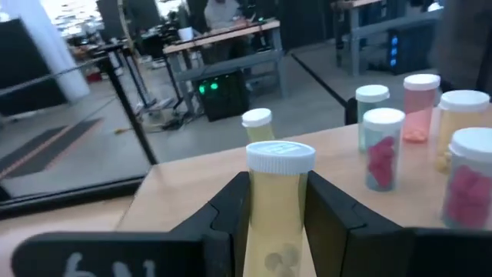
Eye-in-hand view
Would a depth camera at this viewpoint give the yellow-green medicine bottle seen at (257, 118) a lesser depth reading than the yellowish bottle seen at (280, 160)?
No.
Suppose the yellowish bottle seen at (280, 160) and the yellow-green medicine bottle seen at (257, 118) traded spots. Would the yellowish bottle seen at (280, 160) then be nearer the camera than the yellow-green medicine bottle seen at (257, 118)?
No.
